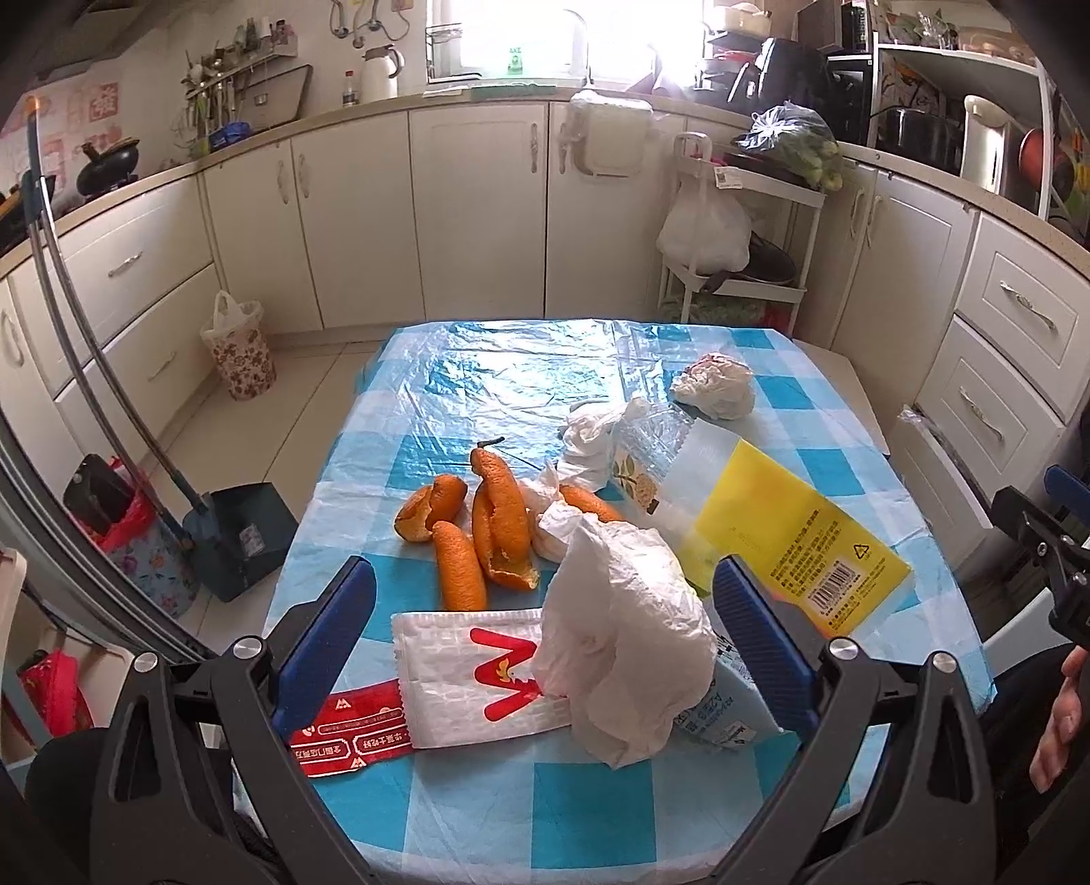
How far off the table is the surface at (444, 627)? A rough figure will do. ~2 centimetres
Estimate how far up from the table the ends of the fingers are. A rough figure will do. ~10 centimetres
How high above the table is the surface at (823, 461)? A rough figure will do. ~0 centimetres
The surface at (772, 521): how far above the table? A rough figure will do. ~7 centimetres
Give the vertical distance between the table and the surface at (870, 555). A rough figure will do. ~9 centimetres
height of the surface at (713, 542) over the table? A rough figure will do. ~5 centimetres
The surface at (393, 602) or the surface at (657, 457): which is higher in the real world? the surface at (657, 457)
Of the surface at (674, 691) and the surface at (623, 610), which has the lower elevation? the surface at (674, 691)
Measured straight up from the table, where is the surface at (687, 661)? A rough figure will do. ~6 centimetres
